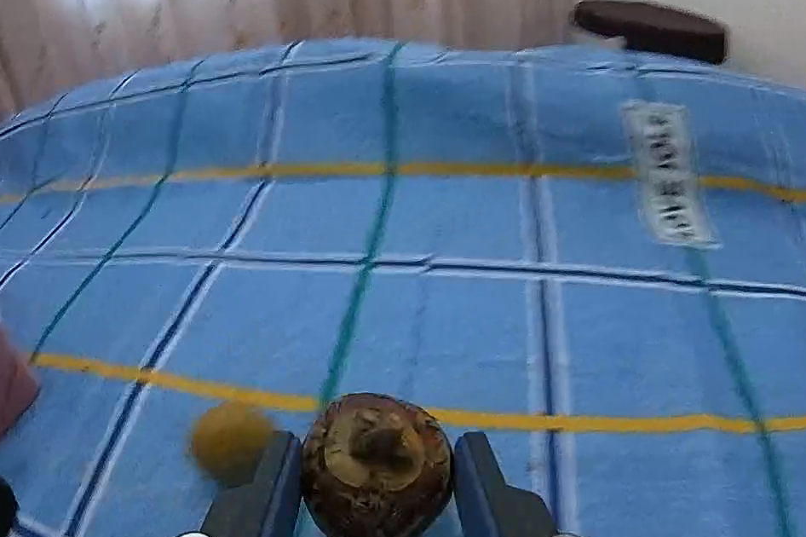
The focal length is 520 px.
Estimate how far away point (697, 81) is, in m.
0.246
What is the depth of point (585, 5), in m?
1.623
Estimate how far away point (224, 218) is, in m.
0.281
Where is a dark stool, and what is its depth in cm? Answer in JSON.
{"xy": [649, 26], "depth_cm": 143.1}
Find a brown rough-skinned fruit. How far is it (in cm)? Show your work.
Position in the image: (375, 457)
Endpoints: (317, 526), (428, 415)
Size in pixels = √((428 − 317)² + (526 − 415)²) = 157 px
Physical size ≈ 3.8 cm
Depth = focal length × physical size ÷ size in pixels = 520 × 3.8 ÷ 157 = 12.6 cm
